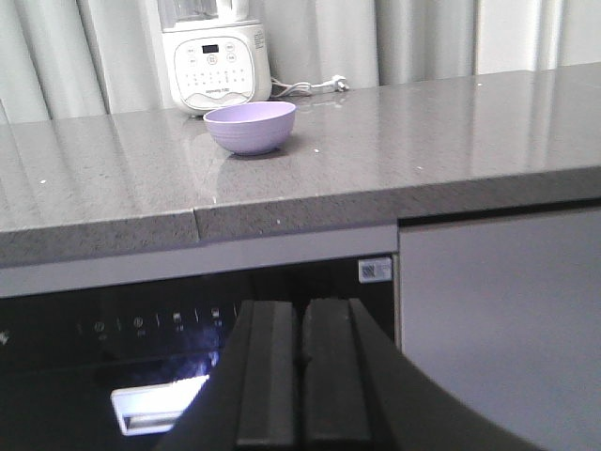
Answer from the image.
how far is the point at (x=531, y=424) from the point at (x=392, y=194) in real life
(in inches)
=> 16.6 inches.
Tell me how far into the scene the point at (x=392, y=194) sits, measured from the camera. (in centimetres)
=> 51.5 centimetres.
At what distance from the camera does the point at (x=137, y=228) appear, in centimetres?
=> 51.3 centimetres.
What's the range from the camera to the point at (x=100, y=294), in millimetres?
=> 561 millimetres.
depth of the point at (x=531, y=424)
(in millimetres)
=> 669 millimetres.
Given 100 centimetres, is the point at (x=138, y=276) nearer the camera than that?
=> Yes.
